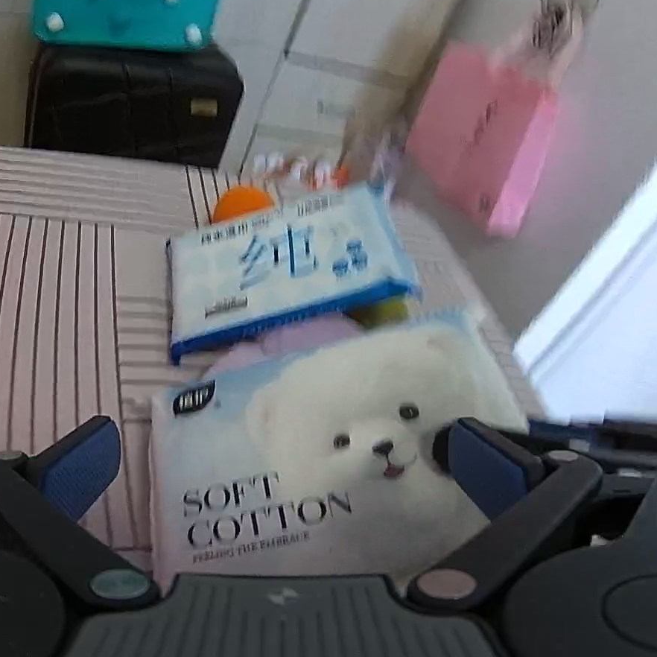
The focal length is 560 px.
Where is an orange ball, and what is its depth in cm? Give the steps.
Location: (240, 199)
Edge pixels: (213, 208), (267, 193)
Apparent span = √((267 - 213)² + (208 - 193)²) = 56 px
Actual span ≈ 3.4 cm
Depth = focal length × actual span / apparent span = 560 × 3.4 / 56 = 34.0 cm
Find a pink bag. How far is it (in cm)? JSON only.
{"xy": [481, 132], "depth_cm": 92.8}
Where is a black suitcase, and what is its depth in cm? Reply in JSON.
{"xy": [146, 105], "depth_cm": 83.4}
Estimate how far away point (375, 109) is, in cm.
125.5
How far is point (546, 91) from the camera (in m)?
0.804
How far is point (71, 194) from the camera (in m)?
0.331
